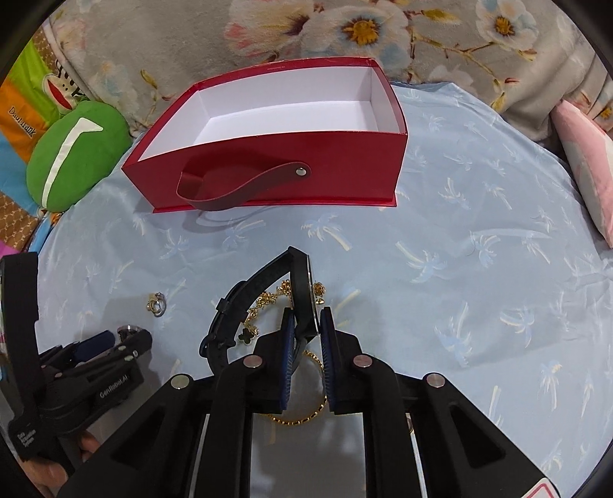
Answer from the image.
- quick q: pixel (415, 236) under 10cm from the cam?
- No
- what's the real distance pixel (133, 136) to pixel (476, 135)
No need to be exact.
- 86cm
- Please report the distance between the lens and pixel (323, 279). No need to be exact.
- 20cm
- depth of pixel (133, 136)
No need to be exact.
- 49cm
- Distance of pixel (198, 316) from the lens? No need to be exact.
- 19cm
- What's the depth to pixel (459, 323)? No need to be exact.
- 16cm
